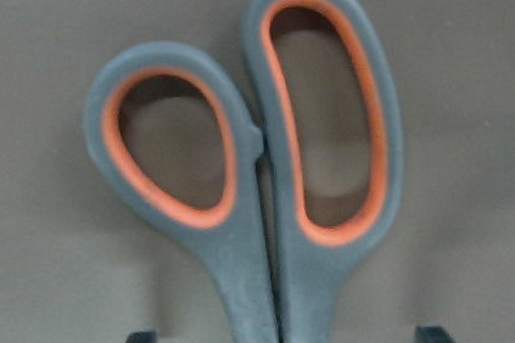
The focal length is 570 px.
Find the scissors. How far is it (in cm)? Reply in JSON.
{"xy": [281, 332], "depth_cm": 15.3}
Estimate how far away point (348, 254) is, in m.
0.148
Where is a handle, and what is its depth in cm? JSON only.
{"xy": [317, 253], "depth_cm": 14.7}
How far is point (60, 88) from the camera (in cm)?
14.8
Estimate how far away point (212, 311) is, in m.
0.160
